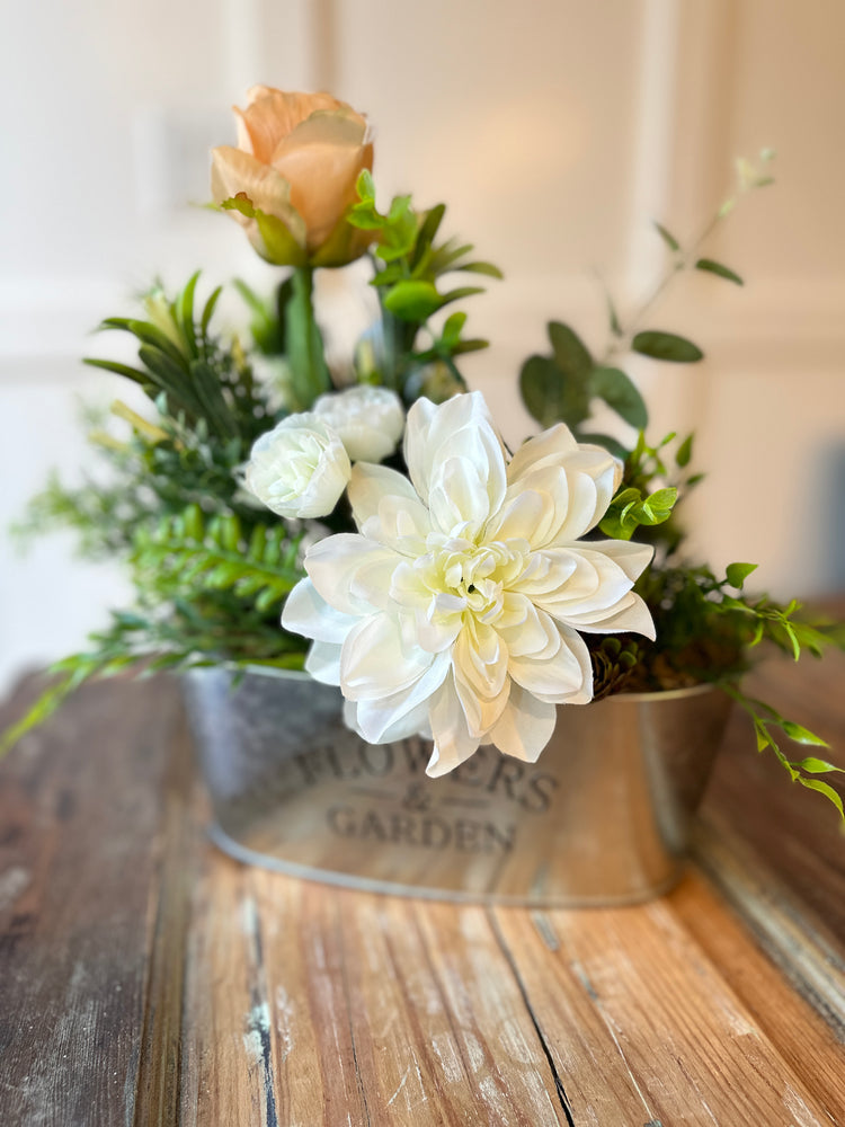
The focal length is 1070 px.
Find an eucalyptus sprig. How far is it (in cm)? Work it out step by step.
Position in the image: (601, 369)
Edges: (549, 425), (772, 152)
Apparent size = sqrt((772 - 549)**2 + (425 - 152)**2) = 353 px
Actual size ~ 17.0 cm
Depth = focal length * actual size / apparent size = 1070 * 17.0 / 353 = 51.5 cm
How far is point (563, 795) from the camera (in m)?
0.504
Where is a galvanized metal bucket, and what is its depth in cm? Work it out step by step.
Position in the image: (461, 813)
Edges: (208, 781), (691, 813)
Apparent size = sqrt((691 - 208)**2 + (813 - 781)**2) = 484 px
Actual size ~ 23.7 cm
Depth = focal length * actual size / apparent size = 1070 * 23.7 / 484 = 52.4 cm
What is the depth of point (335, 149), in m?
0.444
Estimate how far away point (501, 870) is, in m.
0.527
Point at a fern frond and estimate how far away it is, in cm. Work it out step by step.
Position in the image: (215, 557)
Edges: (134, 548), (303, 573)
Apparent size = sqrt((303 - 134)**2 + (573 - 548)**2) = 171 px
Actual size ~ 8.1 cm
Depth = focal length * actual size / apparent size = 1070 * 8.1 / 171 = 50.7 cm
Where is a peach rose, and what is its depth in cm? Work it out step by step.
Position in the image: (295, 176)
Edges: (279, 90), (311, 264)
Apparent size = sqrt((311 - 279)**2 + (264 - 90)**2) = 177 px
Actual size ~ 7.4 cm
Depth = focal length * actual size / apparent size = 1070 * 7.4 / 177 = 44.7 cm
